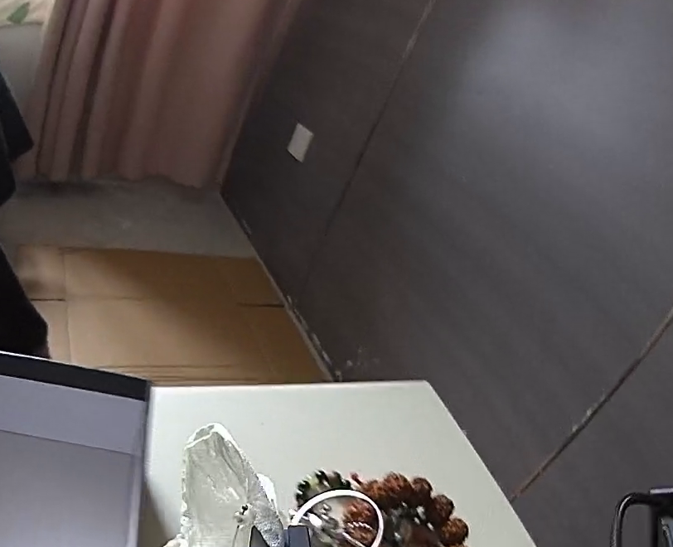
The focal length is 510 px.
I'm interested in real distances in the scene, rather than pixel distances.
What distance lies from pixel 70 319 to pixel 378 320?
0.639 metres

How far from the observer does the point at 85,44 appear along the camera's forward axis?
3.930 feet

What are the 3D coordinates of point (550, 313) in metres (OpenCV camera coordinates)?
(0.317, 0.044, 0.711)

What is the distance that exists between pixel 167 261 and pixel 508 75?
36.52 inches

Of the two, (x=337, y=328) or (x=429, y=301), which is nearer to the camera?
(x=429, y=301)

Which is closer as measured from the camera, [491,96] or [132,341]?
[491,96]

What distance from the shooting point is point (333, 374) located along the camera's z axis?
1129 millimetres

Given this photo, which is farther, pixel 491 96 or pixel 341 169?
pixel 341 169

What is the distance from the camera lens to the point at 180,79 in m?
1.429

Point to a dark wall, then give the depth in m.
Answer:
(603, 205), 0.659 m

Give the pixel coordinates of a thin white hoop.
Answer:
(340,530)

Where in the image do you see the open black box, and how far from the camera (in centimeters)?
(23, 496), 19.9 centimeters

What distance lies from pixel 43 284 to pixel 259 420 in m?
0.929

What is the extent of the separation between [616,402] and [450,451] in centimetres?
37.4

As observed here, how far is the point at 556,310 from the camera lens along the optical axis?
70.4 centimetres

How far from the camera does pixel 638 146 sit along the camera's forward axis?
2.027ft

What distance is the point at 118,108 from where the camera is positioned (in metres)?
1.385

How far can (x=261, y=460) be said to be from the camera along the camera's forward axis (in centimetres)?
28.8

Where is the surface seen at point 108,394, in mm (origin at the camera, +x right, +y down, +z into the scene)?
(-111, 56, 226)

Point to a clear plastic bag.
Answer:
(220,500)

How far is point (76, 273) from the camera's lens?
3.618ft
